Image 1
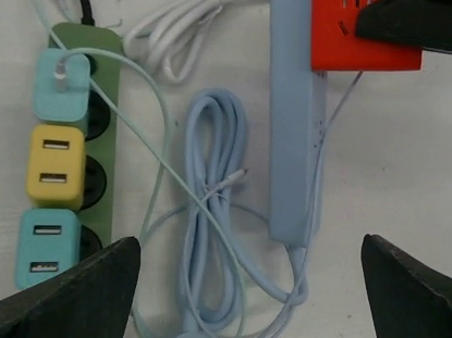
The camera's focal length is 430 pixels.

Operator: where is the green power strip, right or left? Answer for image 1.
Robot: Left.
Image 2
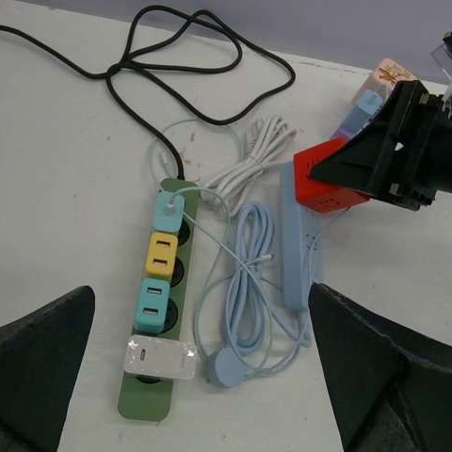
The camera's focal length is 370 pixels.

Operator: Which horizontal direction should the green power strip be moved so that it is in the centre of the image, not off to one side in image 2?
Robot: Right.
